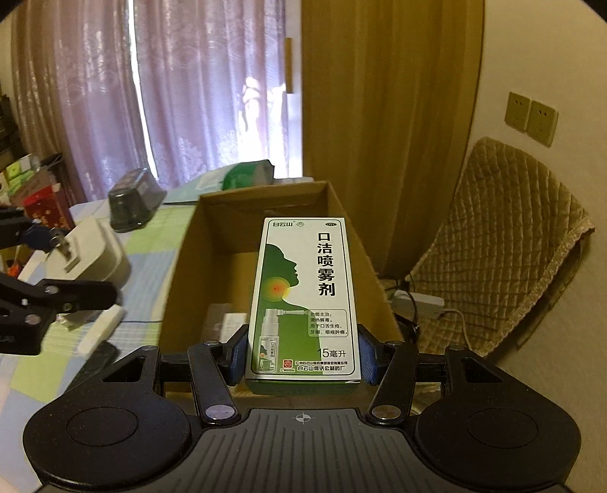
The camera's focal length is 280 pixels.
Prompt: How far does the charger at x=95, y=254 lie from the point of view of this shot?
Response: Somewhere near 13.8 cm.

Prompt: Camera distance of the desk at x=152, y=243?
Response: 54.3 cm or so.

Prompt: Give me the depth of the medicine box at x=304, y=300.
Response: 13.6 cm, roughly.

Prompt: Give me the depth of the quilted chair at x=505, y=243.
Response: Estimated at 52.2 cm.

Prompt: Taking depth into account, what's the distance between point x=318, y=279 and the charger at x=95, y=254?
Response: 13.4 cm

